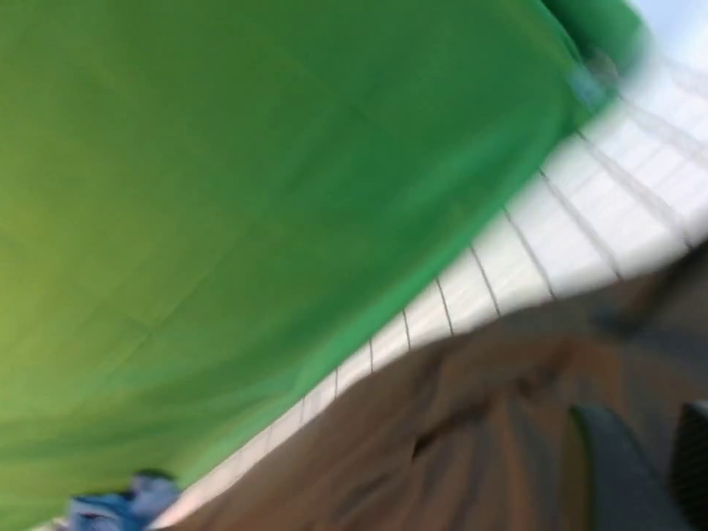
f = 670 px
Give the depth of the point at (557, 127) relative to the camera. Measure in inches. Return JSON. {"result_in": 24.5}
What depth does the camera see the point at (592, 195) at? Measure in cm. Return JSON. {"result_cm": 57.5}
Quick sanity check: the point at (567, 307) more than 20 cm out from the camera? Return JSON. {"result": true}
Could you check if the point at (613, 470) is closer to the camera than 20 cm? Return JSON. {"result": true}
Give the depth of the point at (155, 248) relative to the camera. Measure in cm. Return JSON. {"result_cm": 67.5}
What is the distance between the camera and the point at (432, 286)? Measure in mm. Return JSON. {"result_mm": 680}
